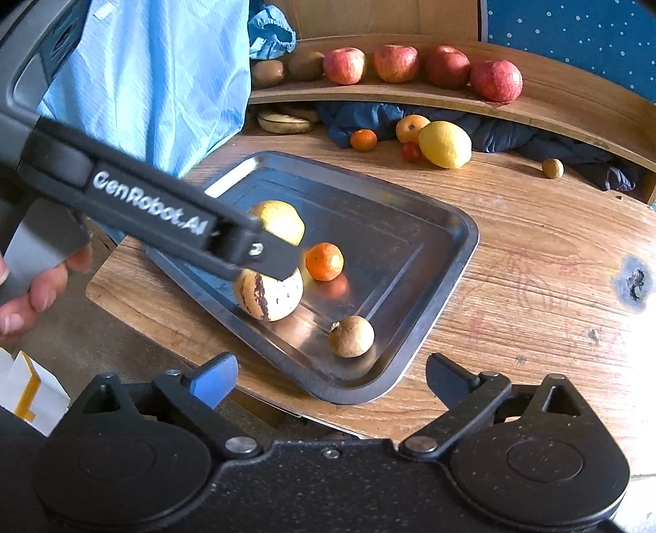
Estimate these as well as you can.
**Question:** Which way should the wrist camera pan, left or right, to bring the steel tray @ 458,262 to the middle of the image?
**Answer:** right

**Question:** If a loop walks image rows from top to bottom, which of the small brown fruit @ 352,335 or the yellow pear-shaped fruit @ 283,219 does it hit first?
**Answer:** the yellow pear-shaped fruit

